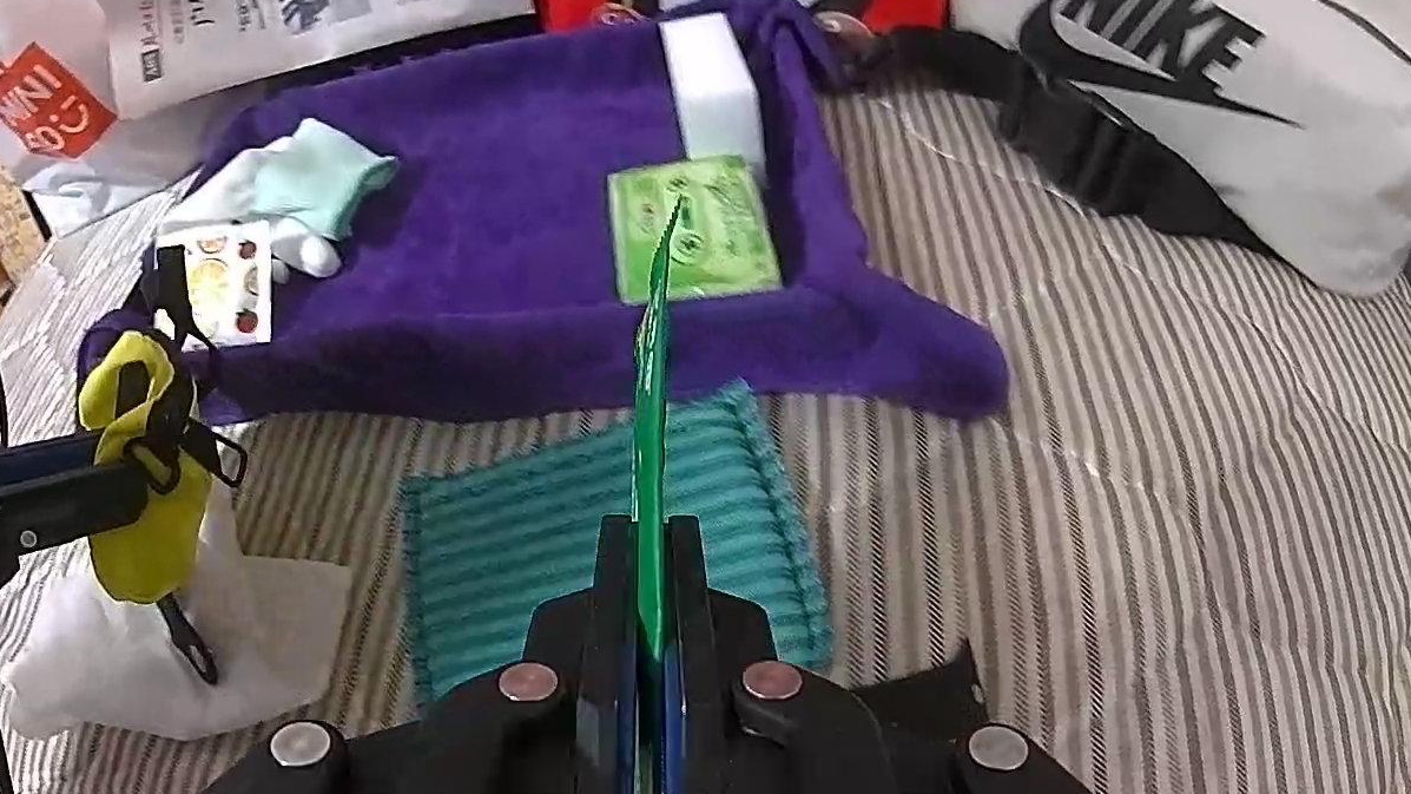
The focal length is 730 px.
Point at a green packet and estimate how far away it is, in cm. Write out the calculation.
Pixel: (722, 249)
Edge pixels: (613, 238), (766, 220)
Size in the image = sqrt((766 - 613)**2 + (238 - 220)**2) = 154 px
Actual size ~ 5.5 cm
Depth = focal length * actual size / size in the image = 730 * 5.5 / 154 = 26.1 cm
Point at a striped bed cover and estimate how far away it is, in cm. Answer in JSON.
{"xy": [1225, 563], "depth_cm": 17.0}
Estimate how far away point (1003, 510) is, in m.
0.200
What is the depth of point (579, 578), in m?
0.193
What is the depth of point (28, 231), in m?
0.639
